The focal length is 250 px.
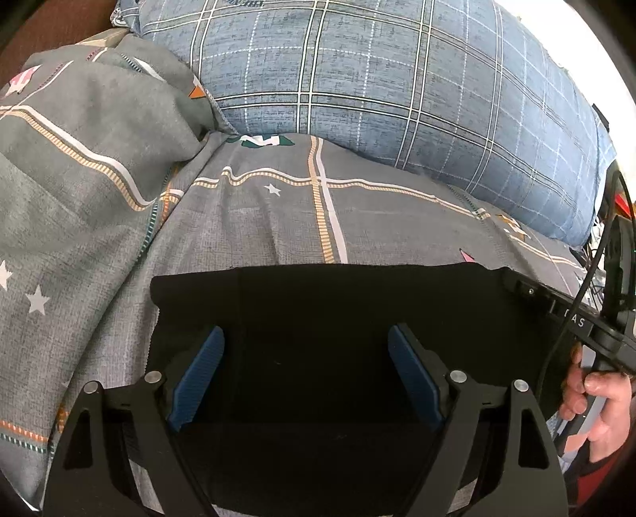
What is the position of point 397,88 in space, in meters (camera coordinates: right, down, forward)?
(0.127, -0.239, 0.262)

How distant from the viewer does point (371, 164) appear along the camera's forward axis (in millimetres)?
307

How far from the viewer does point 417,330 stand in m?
0.137

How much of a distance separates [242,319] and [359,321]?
6.6cm

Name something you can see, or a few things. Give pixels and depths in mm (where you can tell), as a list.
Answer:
- black pants (358, 318): 137 mm
- grey patterned bedspread (378, 223): 211 mm
- bunched grey quilt (80, 139)
- large blue plaid pillow (398, 80): 255 mm

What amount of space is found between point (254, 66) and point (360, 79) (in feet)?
0.465

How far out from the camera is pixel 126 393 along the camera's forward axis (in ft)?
0.198

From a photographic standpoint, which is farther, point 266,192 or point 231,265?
point 266,192

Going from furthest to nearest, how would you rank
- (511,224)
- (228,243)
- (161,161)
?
1. (511,224)
2. (161,161)
3. (228,243)

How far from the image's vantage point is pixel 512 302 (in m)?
0.169

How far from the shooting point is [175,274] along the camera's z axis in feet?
0.449

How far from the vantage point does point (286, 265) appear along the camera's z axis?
155 mm

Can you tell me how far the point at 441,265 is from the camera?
17.7 centimetres

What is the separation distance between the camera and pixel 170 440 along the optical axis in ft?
0.146

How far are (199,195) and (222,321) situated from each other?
126mm

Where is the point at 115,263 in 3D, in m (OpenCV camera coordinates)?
(-0.124, 0.002, 0.124)

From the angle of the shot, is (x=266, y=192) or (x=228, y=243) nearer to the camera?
(x=228, y=243)

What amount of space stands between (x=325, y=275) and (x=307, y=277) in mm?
12
